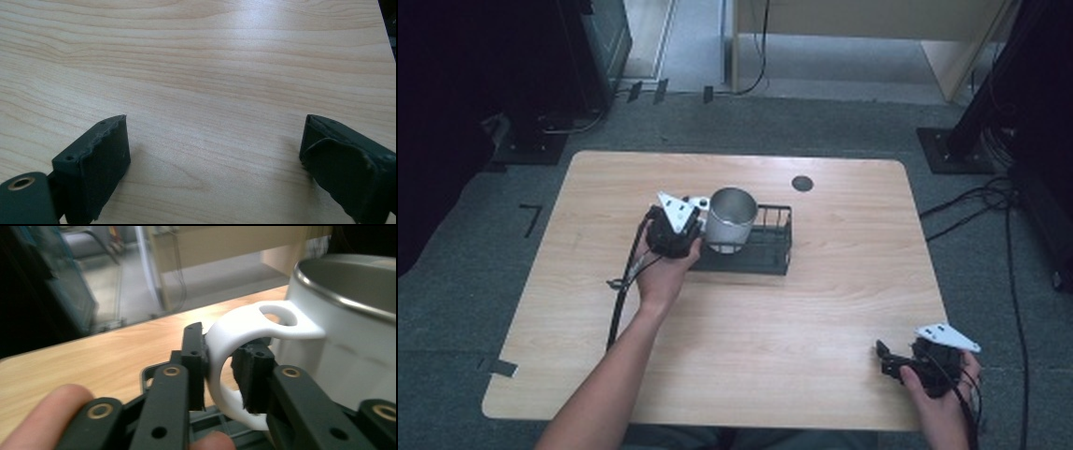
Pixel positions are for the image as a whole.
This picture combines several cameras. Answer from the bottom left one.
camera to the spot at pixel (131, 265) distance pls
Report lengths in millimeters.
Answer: Around 2737 mm
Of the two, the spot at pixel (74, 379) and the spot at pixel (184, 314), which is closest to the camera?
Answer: The spot at pixel (74, 379)
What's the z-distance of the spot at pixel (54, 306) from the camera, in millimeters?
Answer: Around 1058 mm
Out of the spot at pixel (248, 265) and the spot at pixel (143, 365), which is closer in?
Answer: The spot at pixel (143, 365)
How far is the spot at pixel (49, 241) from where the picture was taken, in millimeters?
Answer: Around 1260 mm
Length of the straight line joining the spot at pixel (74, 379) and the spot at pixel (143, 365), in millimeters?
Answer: Around 98 mm
